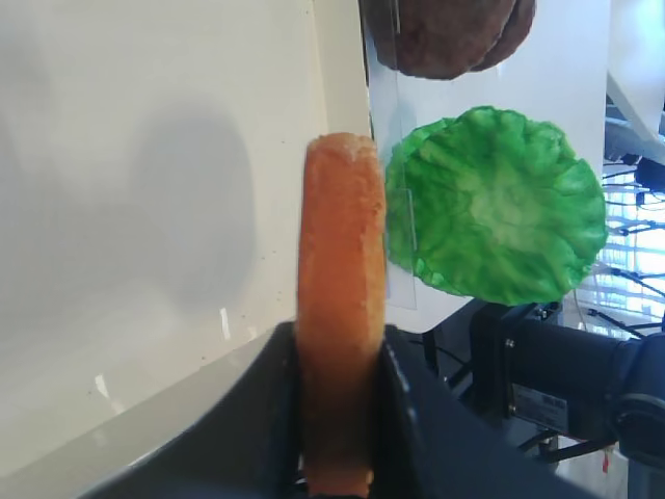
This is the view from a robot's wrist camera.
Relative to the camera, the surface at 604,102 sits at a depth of 0.598 m.
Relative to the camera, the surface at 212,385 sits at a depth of 0.244 m.
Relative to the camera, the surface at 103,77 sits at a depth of 0.196 m.
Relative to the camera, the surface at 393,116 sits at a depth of 0.285 m.
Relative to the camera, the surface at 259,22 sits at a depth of 0.240 m.
